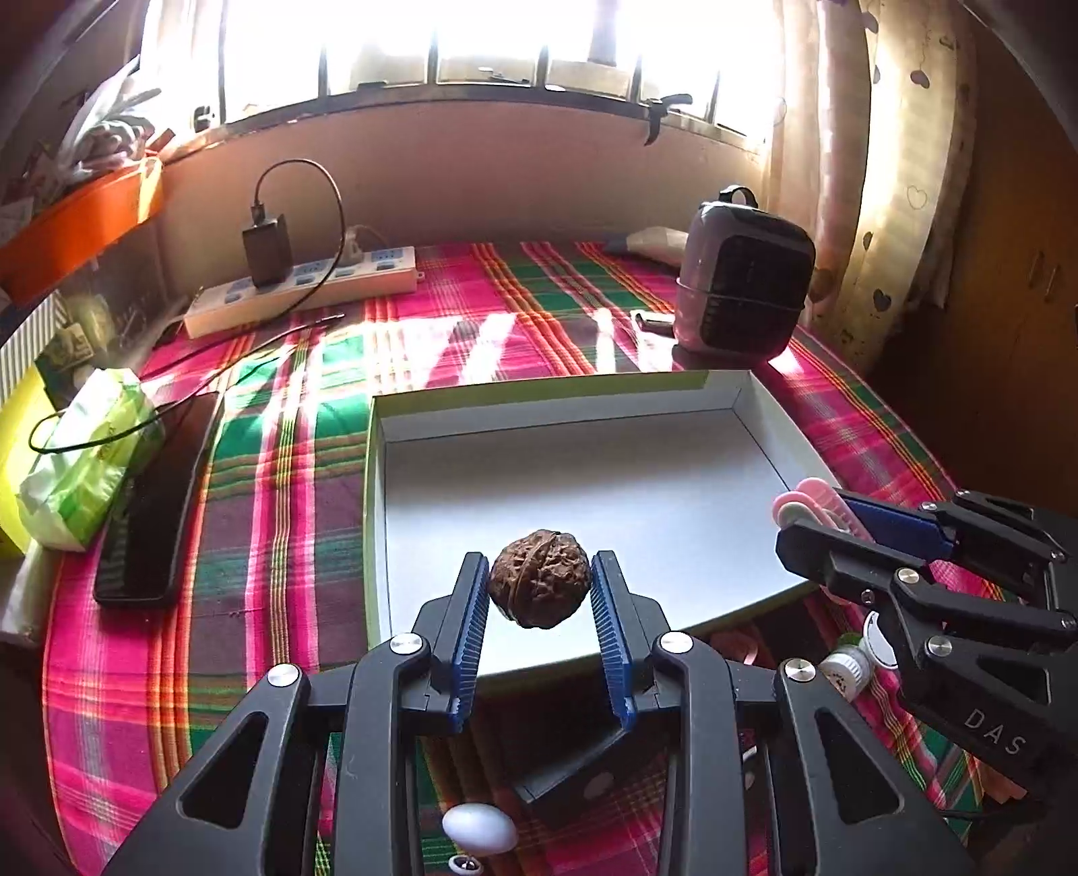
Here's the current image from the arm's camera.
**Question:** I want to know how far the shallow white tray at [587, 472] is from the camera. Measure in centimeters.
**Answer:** 22.8cm

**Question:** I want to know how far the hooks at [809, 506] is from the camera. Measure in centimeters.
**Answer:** 11.7cm

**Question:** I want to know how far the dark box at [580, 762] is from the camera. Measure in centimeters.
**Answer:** 10.9cm

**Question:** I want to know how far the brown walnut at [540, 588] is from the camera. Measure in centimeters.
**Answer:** 10.6cm

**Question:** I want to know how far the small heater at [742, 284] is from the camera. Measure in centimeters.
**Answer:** 27.3cm

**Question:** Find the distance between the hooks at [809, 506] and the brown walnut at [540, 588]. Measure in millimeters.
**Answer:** 93mm

